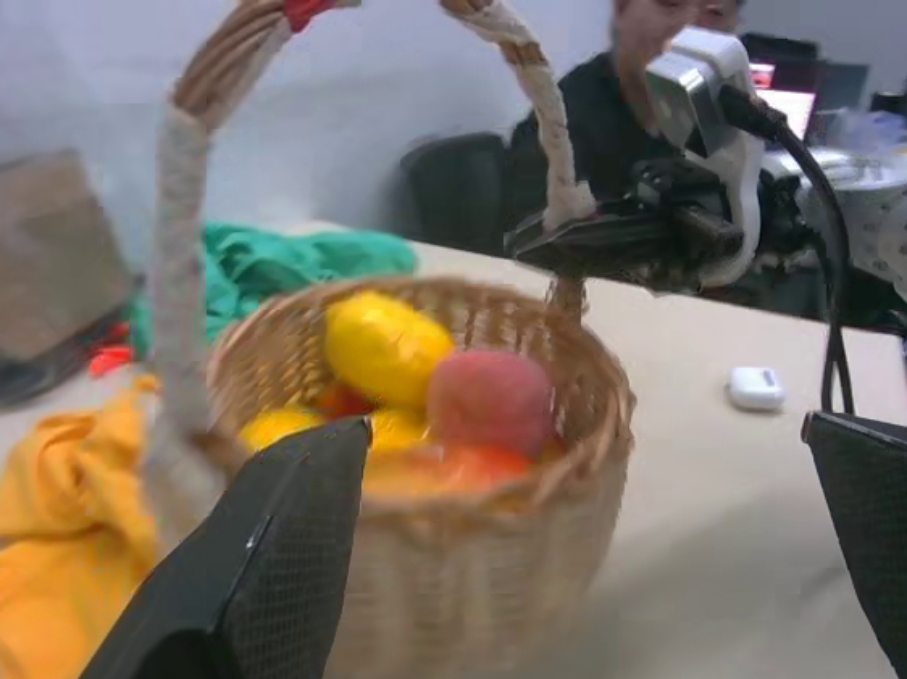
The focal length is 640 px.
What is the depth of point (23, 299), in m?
0.529
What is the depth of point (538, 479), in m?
0.227
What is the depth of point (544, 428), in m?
0.311
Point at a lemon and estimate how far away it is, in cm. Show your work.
Pixel: (384, 347)
Edge pixels: (360, 390), (403, 304)
Apparent span = √((403 - 360)² + (390 - 304)²) = 96 px
Actual span ≈ 5.4 cm
Distance from the camera = focal length · actual span / apparent span = 640 · 5.4 / 96 = 36.0 cm
